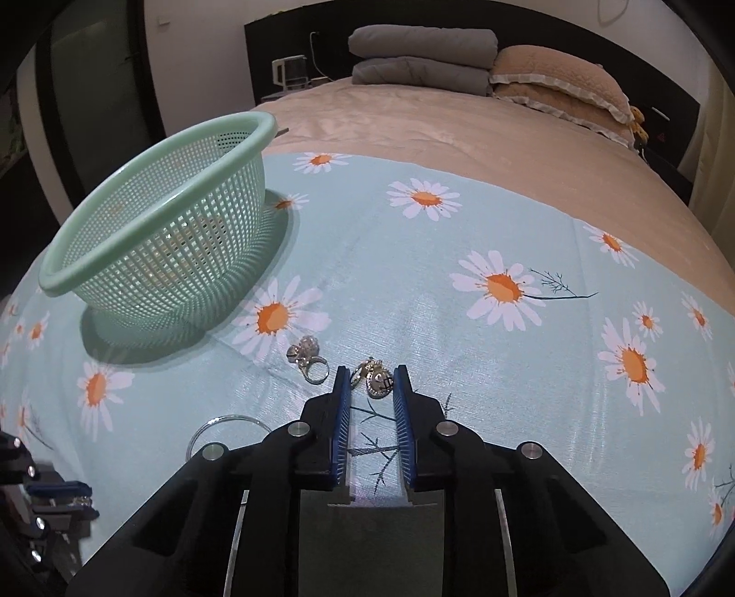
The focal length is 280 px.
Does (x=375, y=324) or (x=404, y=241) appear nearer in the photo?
(x=375, y=324)

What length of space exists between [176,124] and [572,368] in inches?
79.56

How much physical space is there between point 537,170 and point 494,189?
0.405 feet

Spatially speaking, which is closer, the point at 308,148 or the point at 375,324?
the point at 375,324

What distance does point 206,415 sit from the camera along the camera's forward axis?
0.362 feet

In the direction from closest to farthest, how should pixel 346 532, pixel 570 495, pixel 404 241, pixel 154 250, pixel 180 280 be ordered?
pixel 570 495, pixel 346 532, pixel 154 250, pixel 180 280, pixel 404 241

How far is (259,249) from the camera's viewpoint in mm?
181

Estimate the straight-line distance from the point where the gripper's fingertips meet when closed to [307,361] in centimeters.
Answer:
3.1

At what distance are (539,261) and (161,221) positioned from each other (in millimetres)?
221

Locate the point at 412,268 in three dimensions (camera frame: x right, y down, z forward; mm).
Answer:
(27, -21, 164)

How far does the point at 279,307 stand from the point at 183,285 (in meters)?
0.061

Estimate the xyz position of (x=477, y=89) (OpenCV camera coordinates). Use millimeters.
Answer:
(453, -882, 837)

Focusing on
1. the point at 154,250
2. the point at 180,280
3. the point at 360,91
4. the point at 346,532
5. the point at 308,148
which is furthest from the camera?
the point at 360,91

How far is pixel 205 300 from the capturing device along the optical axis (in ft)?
0.508

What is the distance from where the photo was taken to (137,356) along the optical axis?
0.129m

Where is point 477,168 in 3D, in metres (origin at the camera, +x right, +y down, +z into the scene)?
(0.117, -0.144, 0.257)

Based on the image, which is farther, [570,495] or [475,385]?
[475,385]

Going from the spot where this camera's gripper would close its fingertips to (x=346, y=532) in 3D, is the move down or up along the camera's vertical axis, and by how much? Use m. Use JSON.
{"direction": "down", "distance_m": 0.050}

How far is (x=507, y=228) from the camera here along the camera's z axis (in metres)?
0.190

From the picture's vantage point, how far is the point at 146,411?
10.8cm

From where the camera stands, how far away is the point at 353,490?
0.093 m

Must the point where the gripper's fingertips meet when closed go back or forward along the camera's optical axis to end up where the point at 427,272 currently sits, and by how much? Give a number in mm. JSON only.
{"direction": "forward", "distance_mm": 33}

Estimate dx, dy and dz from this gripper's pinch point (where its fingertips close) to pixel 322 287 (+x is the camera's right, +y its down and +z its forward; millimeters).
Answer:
(-26, -46, 27)

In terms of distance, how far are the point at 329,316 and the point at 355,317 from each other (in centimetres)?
1.4

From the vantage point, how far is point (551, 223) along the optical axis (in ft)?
0.647

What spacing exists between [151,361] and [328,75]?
1.901 metres

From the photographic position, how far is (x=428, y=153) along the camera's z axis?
0.924 feet
